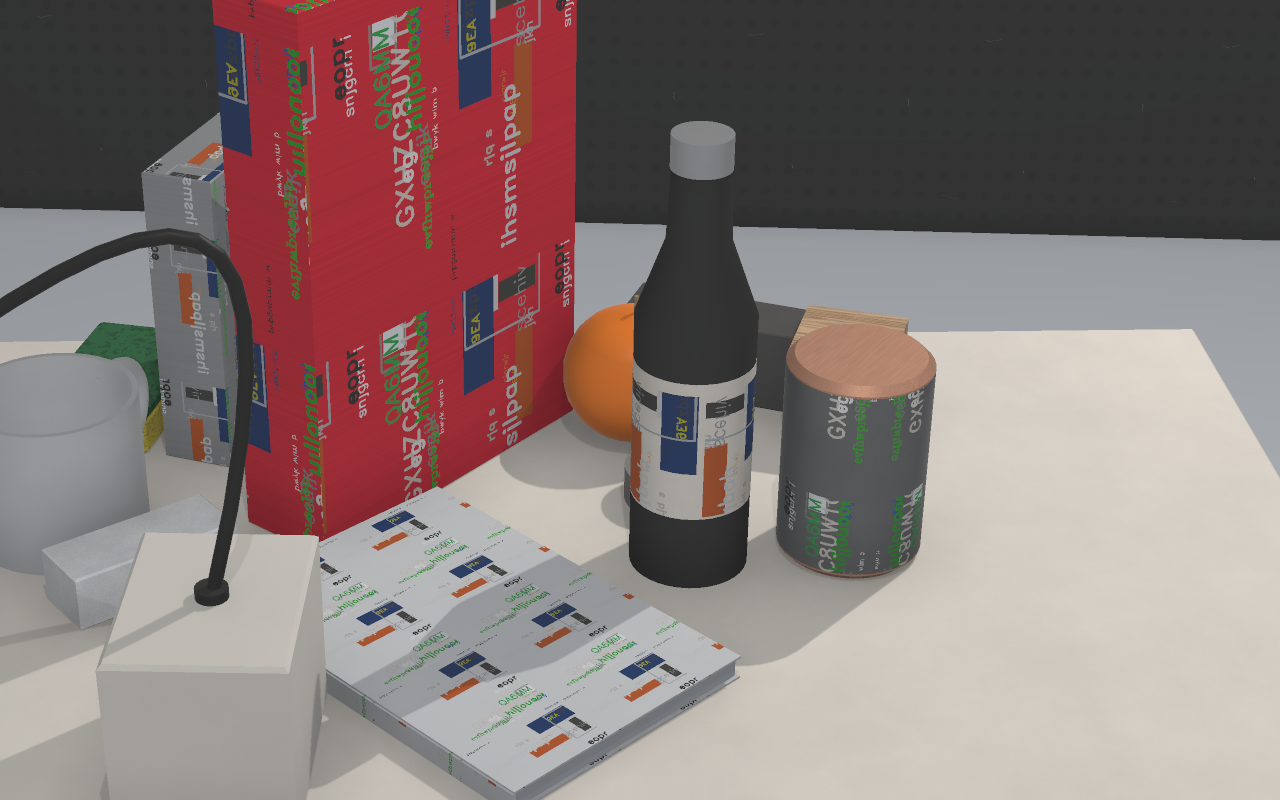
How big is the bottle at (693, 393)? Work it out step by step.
True size ~ 23.6 cm
Opposite edges: (687, 587), (702, 121)
Size in pixels = sqrt((702 - 687)**2 + (587 - 121)**2) = 466 px
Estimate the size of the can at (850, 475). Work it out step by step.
True size ~ 12.7 cm
Opposite edges: (841, 577), (864, 324)
Size in pixels = sqrt((864 - 841)**2 + (577 - 324)**2) = 254 px
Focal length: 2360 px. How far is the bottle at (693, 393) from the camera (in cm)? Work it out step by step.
Depth = focal length * true size / size in pixels = 2360 * 23.6 / 466 = 119.5 cm
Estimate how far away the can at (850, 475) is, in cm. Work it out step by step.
Depth = focal length * true size / size in pixels = 2360 * 12.7 / 254 = 118.0 cm
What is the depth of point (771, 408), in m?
1.333
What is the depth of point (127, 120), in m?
3.694
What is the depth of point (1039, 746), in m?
1.065
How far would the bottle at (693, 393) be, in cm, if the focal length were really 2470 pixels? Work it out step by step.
Depth = focal length * true size / size in pixels = 2470 * 23.6 / 466 = 125.1 cm
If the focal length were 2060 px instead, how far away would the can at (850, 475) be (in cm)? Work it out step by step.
Depth = focal length * true size / size in pixels = 2060 * 12.7 / 254 = 103.0 cm
